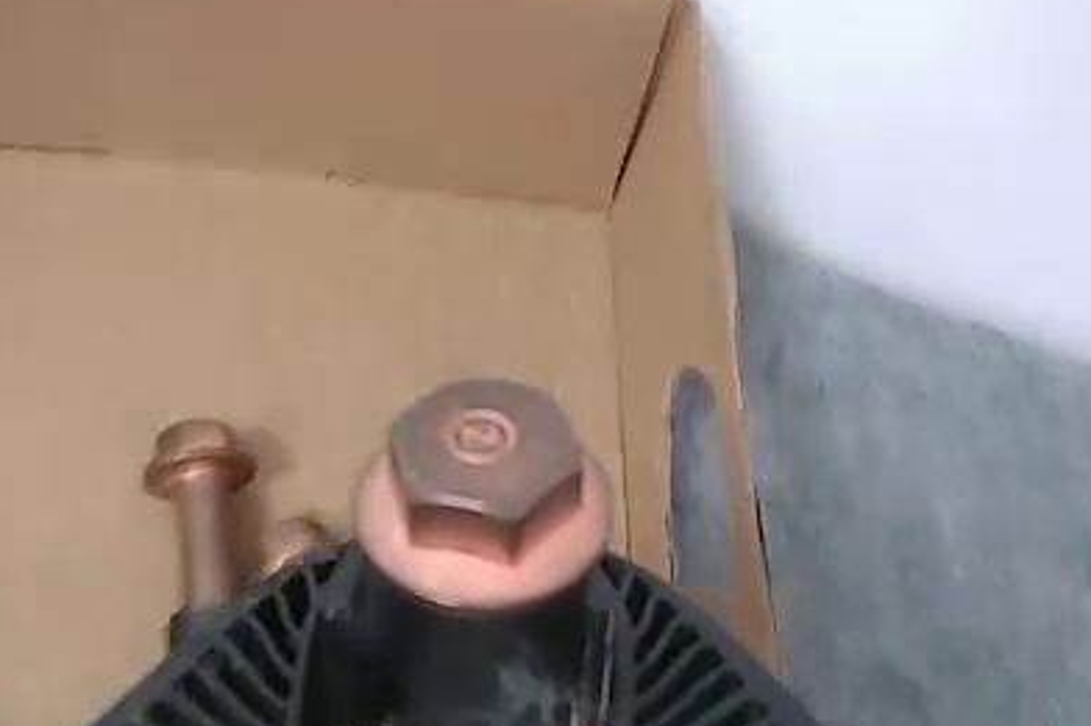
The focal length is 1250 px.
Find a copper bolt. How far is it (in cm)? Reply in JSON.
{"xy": [201, 463], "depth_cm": 23.6}
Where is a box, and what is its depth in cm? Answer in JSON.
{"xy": [15, 182], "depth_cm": 27.9}
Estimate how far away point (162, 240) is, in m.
0.279
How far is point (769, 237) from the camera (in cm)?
31.7
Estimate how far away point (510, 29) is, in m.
0.258
